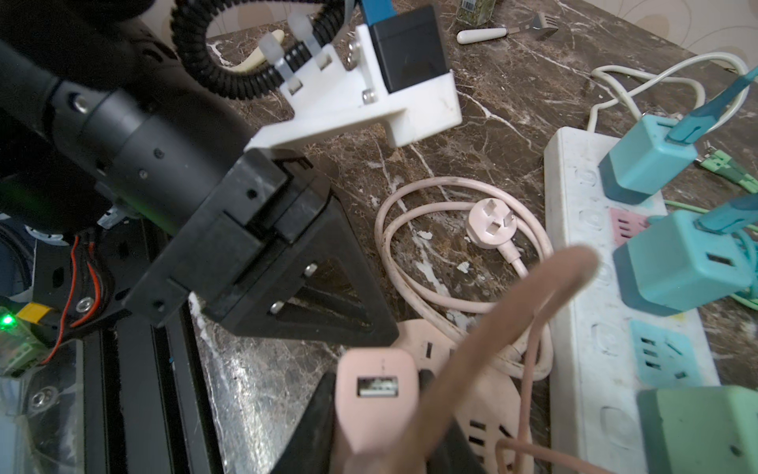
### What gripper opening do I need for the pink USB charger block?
roughly 0.021m

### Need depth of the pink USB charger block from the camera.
roughly 0.069m

